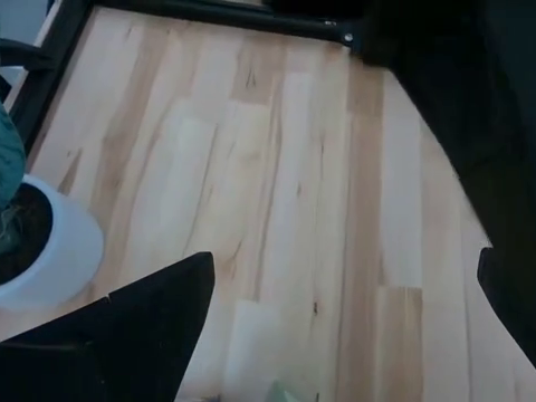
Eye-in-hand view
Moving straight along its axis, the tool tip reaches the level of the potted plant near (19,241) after 5.3 in.
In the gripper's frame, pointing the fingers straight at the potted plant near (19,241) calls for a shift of 8.7 in left and 2.3 in down.
